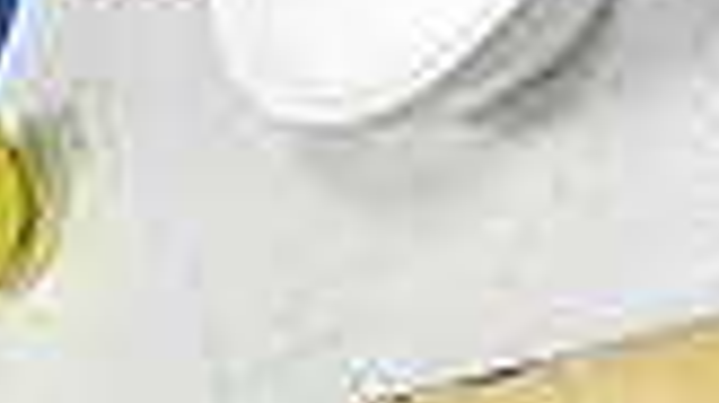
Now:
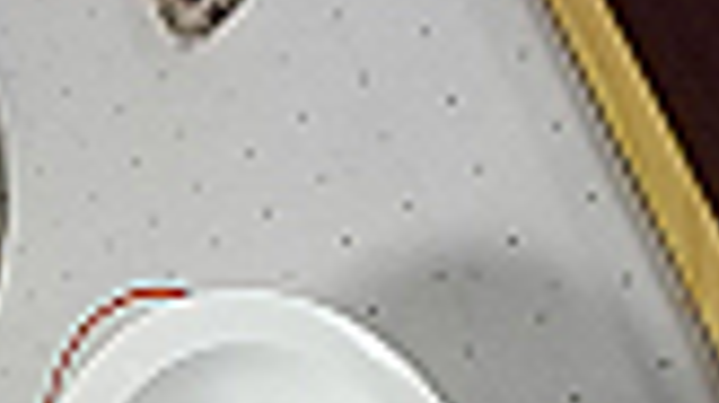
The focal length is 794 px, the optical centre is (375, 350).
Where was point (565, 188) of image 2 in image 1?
out of view
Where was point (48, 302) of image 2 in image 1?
out of view
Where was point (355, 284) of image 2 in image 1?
out of view
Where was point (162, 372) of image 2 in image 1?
out of view
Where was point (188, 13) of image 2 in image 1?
out of view
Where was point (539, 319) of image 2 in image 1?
out of view
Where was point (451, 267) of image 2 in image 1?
out of view
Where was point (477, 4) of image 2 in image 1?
out of view
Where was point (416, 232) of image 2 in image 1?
out of view
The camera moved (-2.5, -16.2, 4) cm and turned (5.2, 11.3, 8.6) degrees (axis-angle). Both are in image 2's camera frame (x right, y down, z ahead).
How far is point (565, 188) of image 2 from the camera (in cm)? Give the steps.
Match in image 1: out of view, so can't triangulate
Depth ~ 21.9 cm
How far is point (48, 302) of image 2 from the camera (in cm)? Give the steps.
Match in image 1: out of view, so can't triangulate
Depth ~ 32.3 cm
